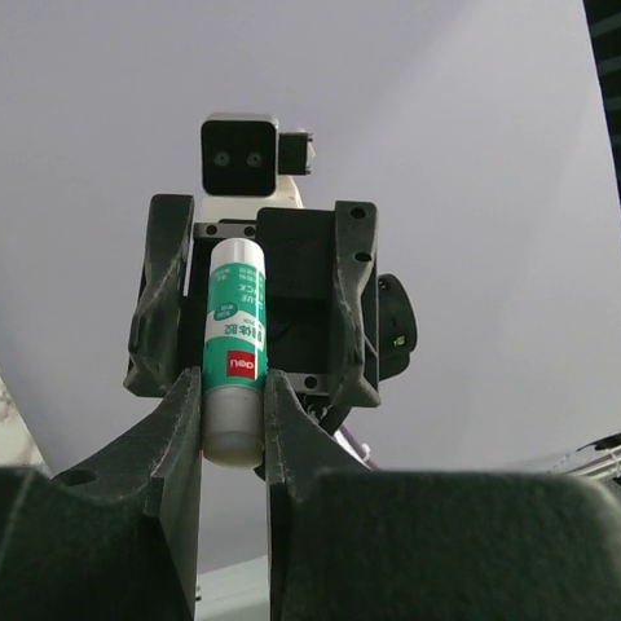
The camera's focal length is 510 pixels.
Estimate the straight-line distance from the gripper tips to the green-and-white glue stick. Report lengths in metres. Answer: 0.012
